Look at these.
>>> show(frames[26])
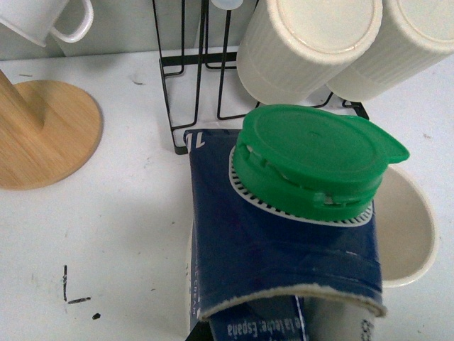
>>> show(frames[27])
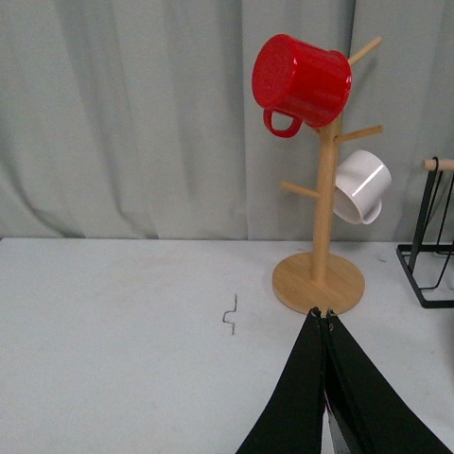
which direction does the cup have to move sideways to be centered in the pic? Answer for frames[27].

left

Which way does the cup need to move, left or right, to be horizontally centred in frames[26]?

right

